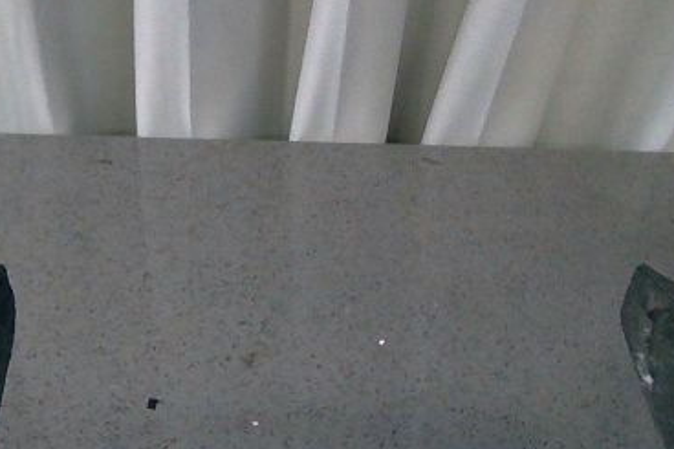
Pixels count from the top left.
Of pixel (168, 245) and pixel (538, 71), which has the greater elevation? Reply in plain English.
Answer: The one that's higher is pixel (538, 71).
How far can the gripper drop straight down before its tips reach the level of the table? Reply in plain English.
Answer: The fingertips are 27.1 cm off the table.
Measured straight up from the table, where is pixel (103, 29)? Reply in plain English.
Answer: Measured up from the table, pixel (103, 29) is at 9.4 cm.
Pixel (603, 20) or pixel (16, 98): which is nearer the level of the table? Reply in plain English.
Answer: Of pixel (603, 20) and pixel (16, 98), pixel (16, 98) is lower.
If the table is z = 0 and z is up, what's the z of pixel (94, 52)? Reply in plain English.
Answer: Measured up from the table, pixel (94, 52) is at 7.2 cm.
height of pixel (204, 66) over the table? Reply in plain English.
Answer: Relative to the table, the height of pixel (204, 66) is 7.7 cm.
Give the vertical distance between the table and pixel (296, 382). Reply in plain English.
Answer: Measured up from the table, pixel (296, 382) is at 0.0 cm.
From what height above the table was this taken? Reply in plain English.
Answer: The camera is 34.2 cm above the table.
